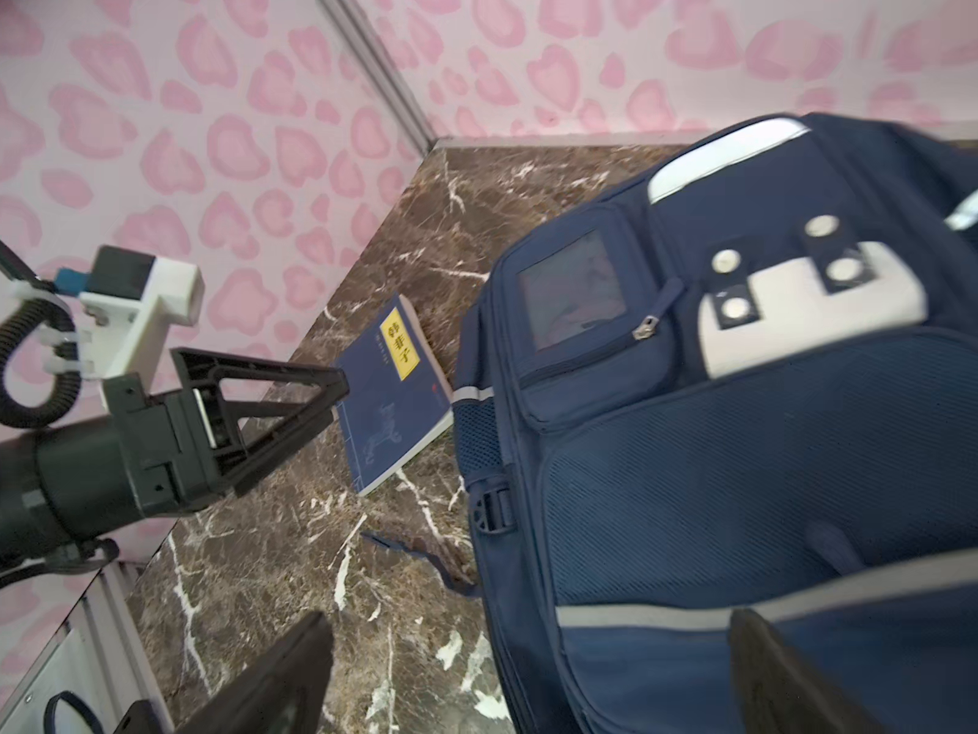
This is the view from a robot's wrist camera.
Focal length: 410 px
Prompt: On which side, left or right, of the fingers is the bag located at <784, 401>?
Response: Right

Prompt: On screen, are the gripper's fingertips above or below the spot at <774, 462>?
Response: Below

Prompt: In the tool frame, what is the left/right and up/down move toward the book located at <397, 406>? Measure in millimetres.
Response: 129 mm to the left; 138 mm down

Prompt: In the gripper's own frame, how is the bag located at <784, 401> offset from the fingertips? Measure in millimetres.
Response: 141 mm to the right; 27 mm down; 127 mm forward

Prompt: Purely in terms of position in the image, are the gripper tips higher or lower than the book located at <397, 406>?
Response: Lower

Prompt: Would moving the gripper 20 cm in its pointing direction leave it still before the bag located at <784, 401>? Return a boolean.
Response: False

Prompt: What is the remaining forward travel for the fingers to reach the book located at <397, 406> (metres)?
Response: 0.304 m

